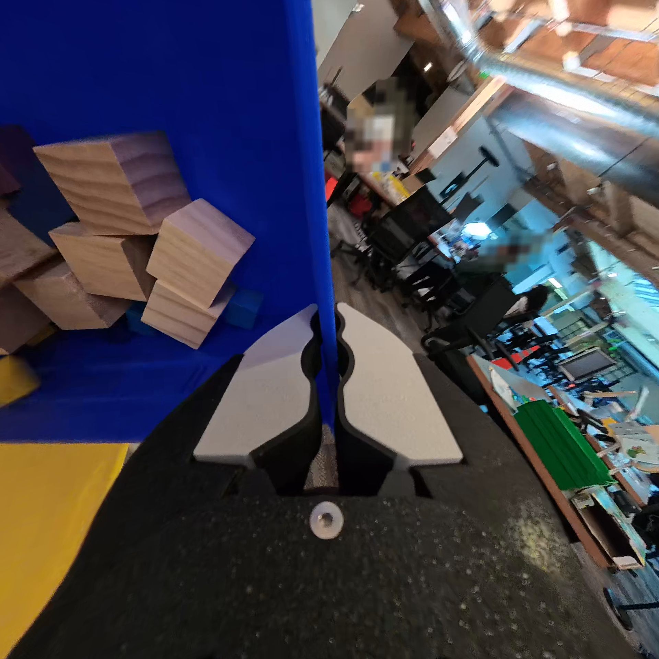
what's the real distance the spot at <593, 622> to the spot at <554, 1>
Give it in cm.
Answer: 525.5 cm
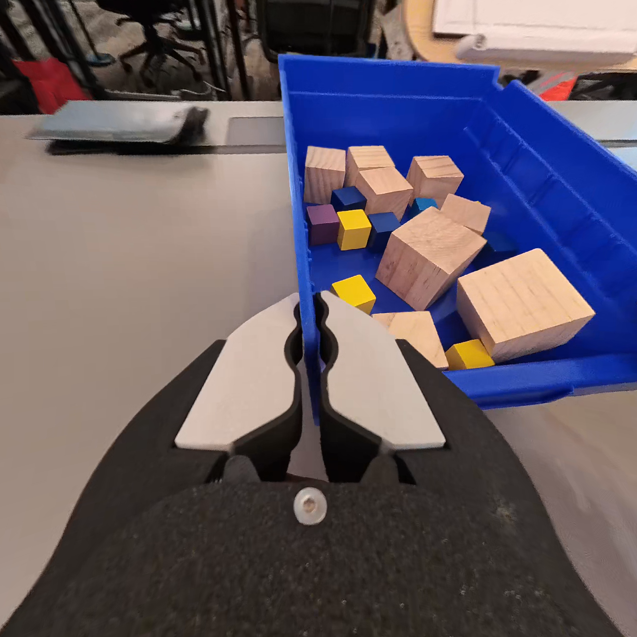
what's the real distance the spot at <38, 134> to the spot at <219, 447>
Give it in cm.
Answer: 53.8 cm
